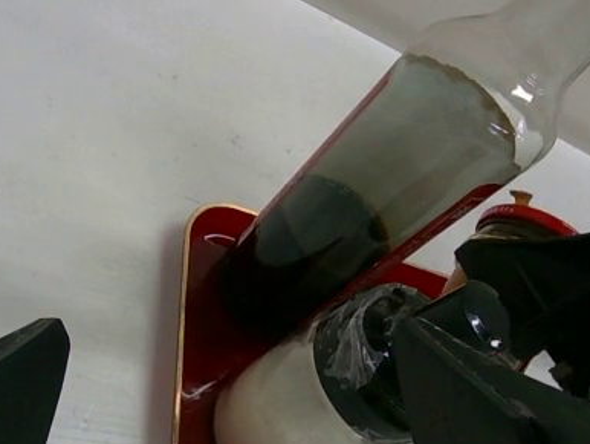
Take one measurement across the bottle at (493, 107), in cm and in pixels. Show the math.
True size ≈ 6.1 cm
Opposite edges: (423, 37), (543, 157)
Size in the image = √((543 − 423)² + (157 − 37)²) = 170 px
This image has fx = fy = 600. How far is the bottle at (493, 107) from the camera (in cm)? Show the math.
Depth = focal length × true size / size in the image = 600 × 6.1 / 170 = 21.5 cm
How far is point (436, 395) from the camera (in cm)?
11.8
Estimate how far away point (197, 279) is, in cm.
32.2
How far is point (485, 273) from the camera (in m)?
0.298
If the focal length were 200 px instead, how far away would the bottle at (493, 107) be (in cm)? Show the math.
Depth = focal length × true size / size in the image = 200 × 6.1 / 170 = 7.2 cm
